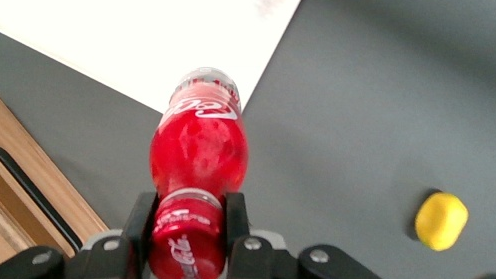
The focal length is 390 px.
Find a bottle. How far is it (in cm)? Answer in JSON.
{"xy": [198, 146], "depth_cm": 15.8}
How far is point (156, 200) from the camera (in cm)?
14.8
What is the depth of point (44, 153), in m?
0.554
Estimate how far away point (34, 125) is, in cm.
55.6
